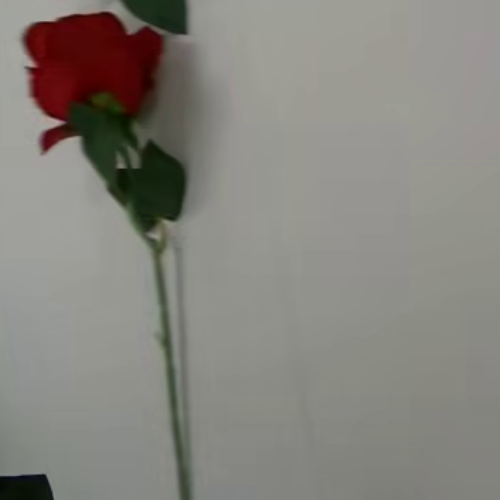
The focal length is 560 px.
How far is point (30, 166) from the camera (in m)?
0.47
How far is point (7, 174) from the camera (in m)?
0.50
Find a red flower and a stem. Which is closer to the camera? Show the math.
Red flower: at (68, 61), depth ≈ 30.9 cm
Stem: at (179, 417), depth ≈ 35.2 cm
Comparison: 30.9 < 35.2
Answer: red flower
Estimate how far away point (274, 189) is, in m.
0.30
